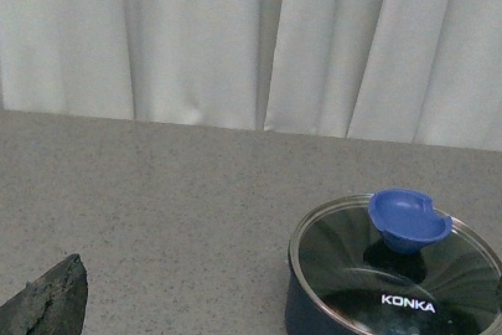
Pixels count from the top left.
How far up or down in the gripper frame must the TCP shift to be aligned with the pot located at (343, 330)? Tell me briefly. Moving 18.6 centimetres down aligns it.
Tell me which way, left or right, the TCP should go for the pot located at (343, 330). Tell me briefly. right
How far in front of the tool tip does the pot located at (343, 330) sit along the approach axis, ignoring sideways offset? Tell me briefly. Approx. 16.0 centimetres.
